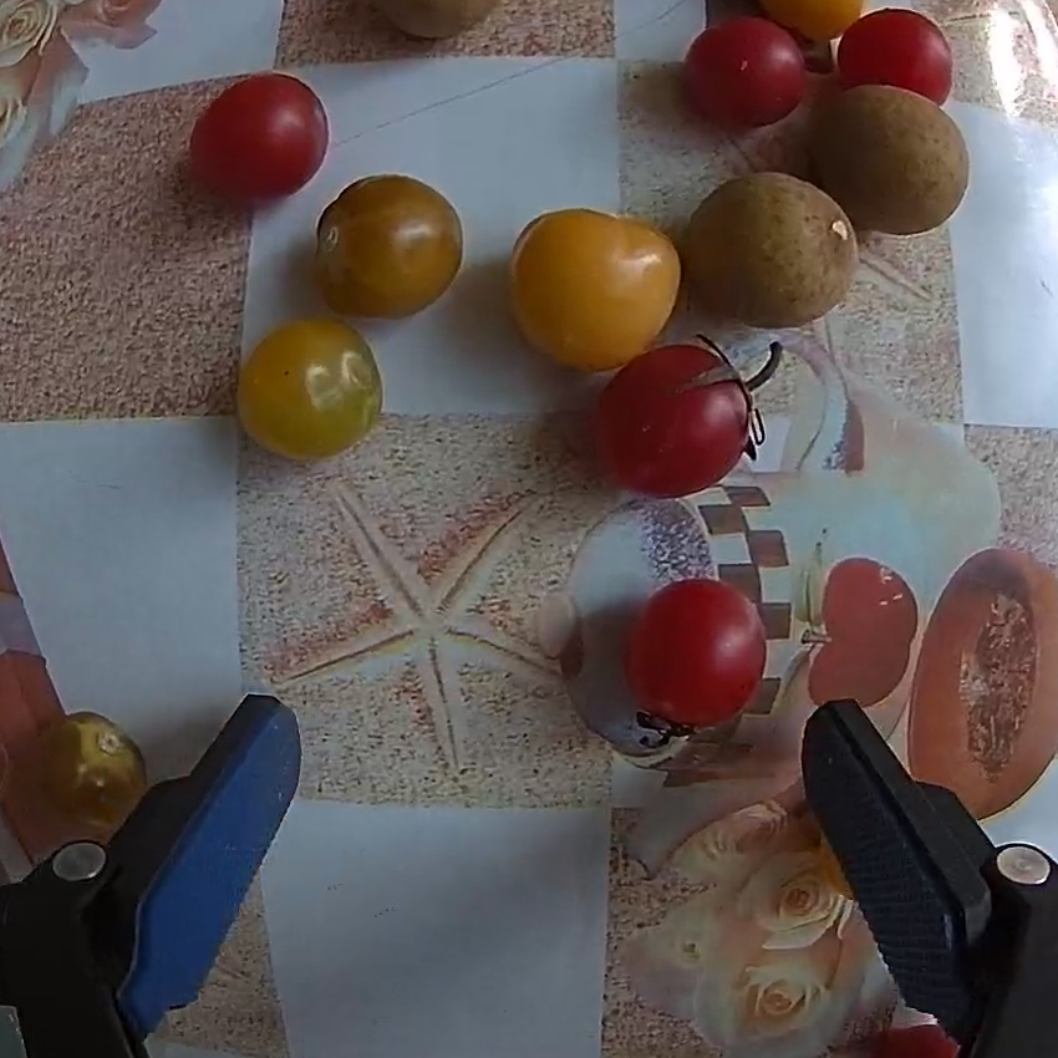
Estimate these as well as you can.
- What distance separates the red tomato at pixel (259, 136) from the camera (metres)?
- roughly 0.104 metres
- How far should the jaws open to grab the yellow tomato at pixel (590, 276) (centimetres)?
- roughly 2.3 centimetres
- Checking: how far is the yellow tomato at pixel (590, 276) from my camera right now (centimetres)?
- roughly 10.1 centimetres
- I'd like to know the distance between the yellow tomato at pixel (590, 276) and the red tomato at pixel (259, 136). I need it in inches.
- roughly 2.2 inches
